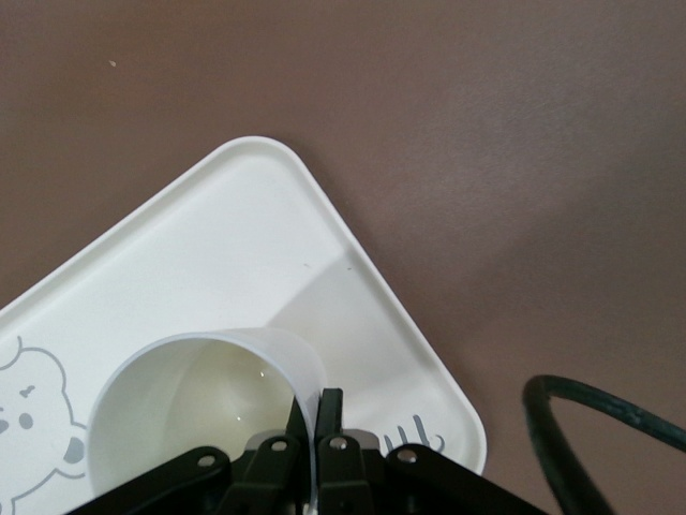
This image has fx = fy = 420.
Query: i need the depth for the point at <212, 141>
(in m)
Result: 0.237
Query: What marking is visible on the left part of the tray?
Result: A grey line drawing of a cartoon animal is visible there.
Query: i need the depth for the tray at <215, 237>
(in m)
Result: 0.233
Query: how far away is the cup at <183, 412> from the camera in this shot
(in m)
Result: 0.192
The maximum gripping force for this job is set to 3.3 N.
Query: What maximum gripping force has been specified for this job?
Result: The specified maximum gripping force is 3.3 N.
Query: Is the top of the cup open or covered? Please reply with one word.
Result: Open
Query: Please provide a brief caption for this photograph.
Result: Gripper holding a white cup
